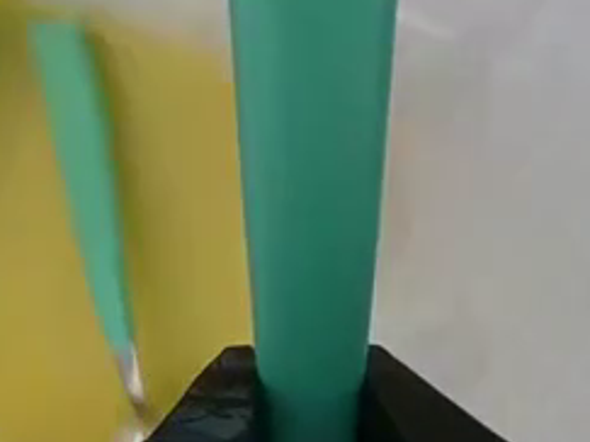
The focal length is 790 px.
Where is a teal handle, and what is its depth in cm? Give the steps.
Position in the image: (66, 64)
Edge pixels: (58, 20), (127, 351)
Span in pixels = sqrt((127 - 58)^2 + (351 - 20)^2) = 338 px
True span ≈ 11.2 cm
Distance from the camera = focal length * true span / span in pixels = 790 * 11.2 / 338 = 26.2 cm
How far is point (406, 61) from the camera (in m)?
0.246
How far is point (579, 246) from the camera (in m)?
0.258
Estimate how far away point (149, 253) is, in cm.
27.5
